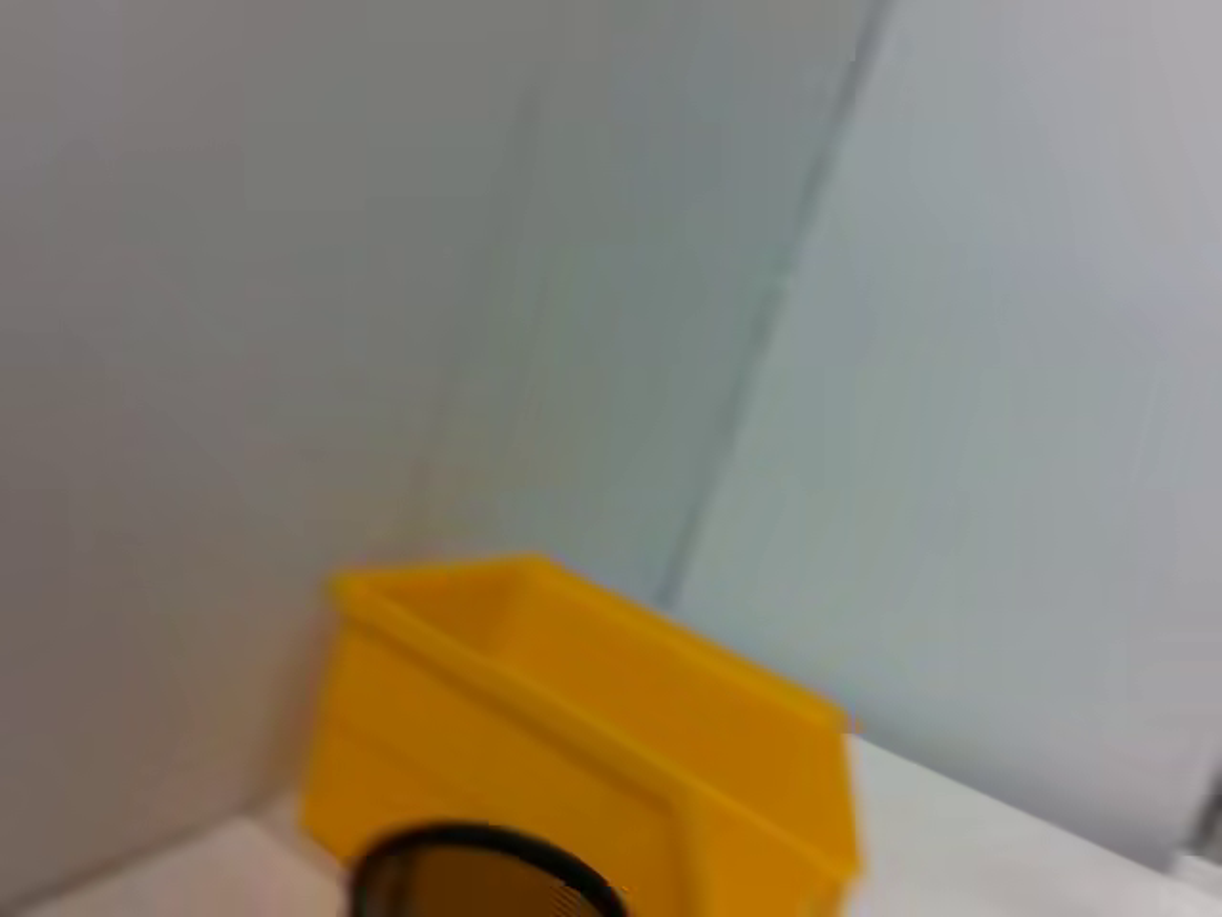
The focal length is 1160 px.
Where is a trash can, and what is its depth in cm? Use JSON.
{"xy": [575, 736], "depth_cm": 42.1}
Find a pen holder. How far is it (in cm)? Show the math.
Location: (487, 872)
Opposite edges: (352, 869), (592, 869)
Apparent span = 592 - 352 = 240 px
Actual span: about 7.3 cm
Depth = focal length * actual span / apparent span = 1160 * 7.3 / 240 = 35.3 cm
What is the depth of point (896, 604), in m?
0.852
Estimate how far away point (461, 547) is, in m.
0.594
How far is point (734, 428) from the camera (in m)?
0.896
